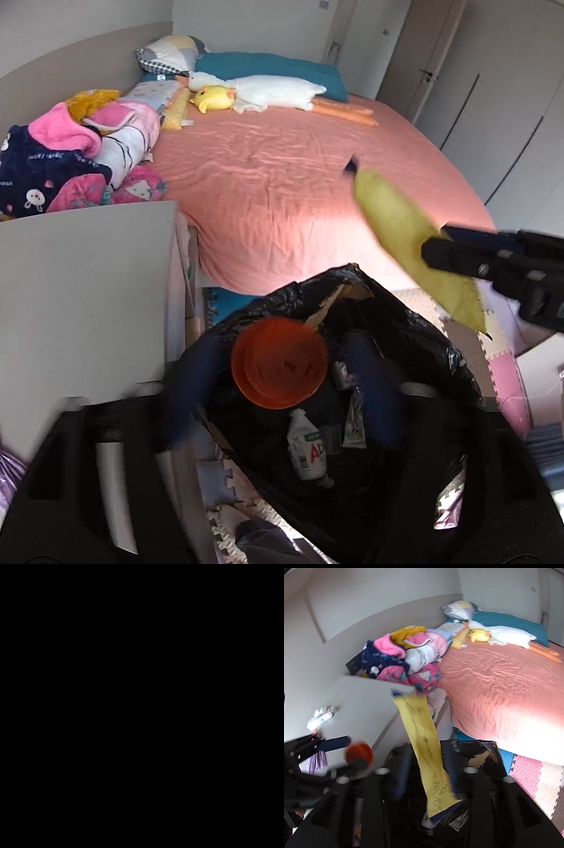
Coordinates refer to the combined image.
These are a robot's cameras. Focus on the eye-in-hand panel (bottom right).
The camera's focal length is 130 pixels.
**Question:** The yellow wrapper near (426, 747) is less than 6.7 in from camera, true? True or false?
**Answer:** true

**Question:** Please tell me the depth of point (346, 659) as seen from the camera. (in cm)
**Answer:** I'd say 60.7 cm.

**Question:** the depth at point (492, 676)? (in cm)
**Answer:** About 77.2 cm from the camera.

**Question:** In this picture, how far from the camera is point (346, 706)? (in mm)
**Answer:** I'd say 424 mm.

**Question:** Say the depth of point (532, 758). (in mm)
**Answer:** Point (532, 758) sits about 689 mm away.

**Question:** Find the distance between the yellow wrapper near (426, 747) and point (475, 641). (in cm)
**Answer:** Straight line: 131.5 cm.

